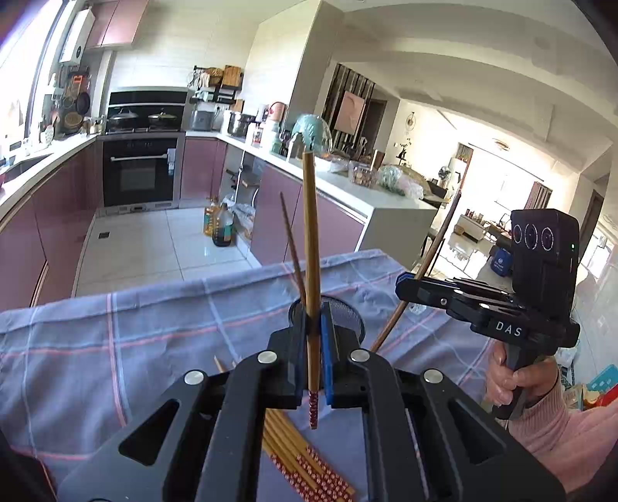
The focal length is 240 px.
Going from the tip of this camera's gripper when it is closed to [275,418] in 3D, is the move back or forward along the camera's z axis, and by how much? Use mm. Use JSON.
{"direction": "forward", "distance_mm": 88}

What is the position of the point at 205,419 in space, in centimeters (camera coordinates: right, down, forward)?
(-3.2, 5.1, 5.3)

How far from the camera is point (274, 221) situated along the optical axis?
1.348 metres

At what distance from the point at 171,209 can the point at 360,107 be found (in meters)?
3.316

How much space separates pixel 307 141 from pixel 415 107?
3922mm

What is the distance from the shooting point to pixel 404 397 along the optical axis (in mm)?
63

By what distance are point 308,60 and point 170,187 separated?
1.718 metres

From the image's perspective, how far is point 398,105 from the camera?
12.645ft

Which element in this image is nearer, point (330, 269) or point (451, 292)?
point (451, 292)

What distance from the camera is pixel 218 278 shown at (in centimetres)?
38.7

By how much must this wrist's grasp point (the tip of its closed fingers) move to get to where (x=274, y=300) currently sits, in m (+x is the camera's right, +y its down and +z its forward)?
(-0.062, 0.052, 0.262)

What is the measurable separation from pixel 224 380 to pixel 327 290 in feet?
1.270

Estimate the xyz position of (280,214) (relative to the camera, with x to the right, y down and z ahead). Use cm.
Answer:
(-16.6, -19.2, 128.0)

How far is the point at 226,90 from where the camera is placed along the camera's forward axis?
2.186m

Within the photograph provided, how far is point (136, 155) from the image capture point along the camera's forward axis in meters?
1.600

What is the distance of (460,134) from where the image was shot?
4.792m

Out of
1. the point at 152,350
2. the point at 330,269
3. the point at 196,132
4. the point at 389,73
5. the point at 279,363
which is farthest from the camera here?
the point at 389,73

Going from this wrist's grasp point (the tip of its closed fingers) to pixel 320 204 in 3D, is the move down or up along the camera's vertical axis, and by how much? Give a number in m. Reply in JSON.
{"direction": "up", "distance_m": 0.227}

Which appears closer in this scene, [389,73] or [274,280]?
[274,280]

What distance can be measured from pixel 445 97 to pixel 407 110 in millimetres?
997

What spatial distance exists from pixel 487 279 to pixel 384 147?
3.101 metres

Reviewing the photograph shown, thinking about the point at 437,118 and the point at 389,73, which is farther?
the point at 437,118

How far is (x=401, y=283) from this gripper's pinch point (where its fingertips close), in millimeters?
85

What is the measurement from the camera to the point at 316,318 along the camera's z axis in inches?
4.30

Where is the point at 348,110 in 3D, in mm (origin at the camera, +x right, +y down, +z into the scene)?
(602, -2284, 3400)

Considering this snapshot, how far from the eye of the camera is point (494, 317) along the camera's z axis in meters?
0.116

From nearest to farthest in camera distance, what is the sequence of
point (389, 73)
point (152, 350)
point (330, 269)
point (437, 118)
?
point (152, 350) < point (330, 269) < point (389, 73) < point (437, 118)
